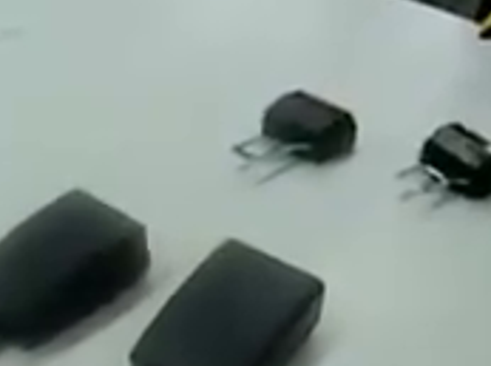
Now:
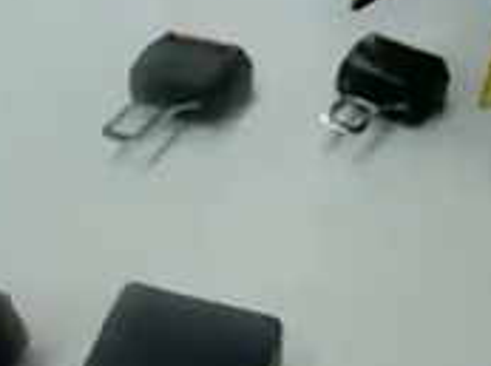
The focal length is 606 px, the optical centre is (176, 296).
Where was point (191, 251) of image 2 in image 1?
[277, 241]
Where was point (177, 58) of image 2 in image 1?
[301, 109]
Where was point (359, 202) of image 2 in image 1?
[410, 240]
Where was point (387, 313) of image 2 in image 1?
[407, 314]
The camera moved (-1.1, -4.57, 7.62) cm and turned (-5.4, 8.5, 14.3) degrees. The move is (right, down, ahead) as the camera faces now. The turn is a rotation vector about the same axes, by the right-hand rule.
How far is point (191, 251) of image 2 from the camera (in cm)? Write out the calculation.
Same point in image 1: (277, 241)
Lens distortion: small
Without the rotation = (277, 241) rotated by (5.4, -8.5, -14.3) degrees = (164, 172)
Shift in y = 172 - 251 = -79 px
Pixels from centre = 172 - 296 = -124 px
Depth = (focal length × move down - pixels from centre × move ahead) / shift = (606 × (-4.57) - (-124) × 7.62) / (-79) = (-2769.42 - (-944.88)) / (-79) = -1824.54 / (-79) = 23.1 cm
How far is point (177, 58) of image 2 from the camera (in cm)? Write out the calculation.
Same point in image 1: (301, 109)
Lens distortion: too large to triangulate
Depth ≈ 28.2 cm
